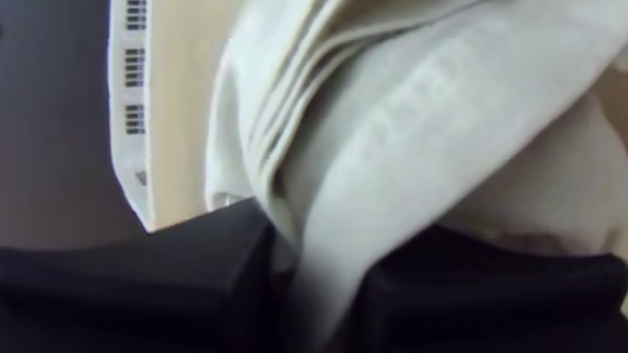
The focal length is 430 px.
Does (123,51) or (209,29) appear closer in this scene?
(209,29)

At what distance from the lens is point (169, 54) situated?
1.927 ft

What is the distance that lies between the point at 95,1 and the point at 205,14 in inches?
48.18

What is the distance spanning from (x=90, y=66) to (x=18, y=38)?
0.315 m

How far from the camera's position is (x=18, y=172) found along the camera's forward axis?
1.379 meters

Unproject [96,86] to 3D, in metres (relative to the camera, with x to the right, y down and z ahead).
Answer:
(-0.837, -0.312, 1.480)

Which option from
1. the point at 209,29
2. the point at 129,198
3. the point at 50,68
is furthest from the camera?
the point at 50,68

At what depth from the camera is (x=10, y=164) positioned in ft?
4.435

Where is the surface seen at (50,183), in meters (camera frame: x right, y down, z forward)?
(-1.029, 0.076, 1.474)

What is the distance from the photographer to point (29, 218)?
145.5cm

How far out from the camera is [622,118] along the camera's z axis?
14.7 centimetres

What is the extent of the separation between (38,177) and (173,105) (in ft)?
3.968

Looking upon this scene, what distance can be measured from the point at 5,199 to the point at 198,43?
141.0 centimetres

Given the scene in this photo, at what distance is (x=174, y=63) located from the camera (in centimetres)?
57.3

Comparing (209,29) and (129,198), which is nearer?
(209,29)

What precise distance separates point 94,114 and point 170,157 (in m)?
1.083

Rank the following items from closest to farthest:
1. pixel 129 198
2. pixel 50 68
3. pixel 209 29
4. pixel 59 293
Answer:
1. pixel 59 293
2. pixel 209 29
3. pixel 129 198
4. pixel 50 68

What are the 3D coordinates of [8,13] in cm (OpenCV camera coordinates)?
(-110.9, -52.2, 117.5)

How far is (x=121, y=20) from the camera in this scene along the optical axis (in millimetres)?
940

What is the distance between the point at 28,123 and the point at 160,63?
109.5 centimetres

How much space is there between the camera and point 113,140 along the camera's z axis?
1.048m

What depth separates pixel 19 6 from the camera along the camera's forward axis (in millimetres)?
1192
